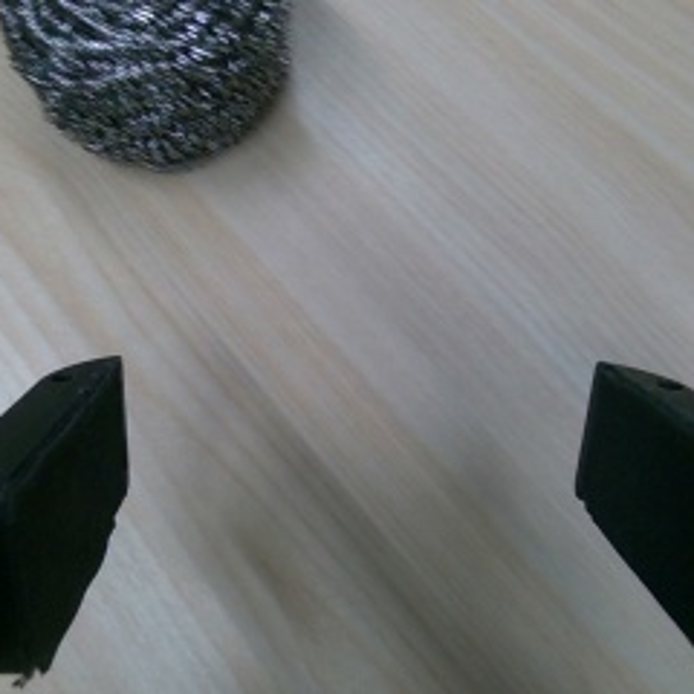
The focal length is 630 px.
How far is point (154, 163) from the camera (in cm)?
13.8
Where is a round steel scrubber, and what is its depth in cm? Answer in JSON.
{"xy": [154, 73], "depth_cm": 11.2}
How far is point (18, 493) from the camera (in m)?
0.06
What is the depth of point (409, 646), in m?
0.12
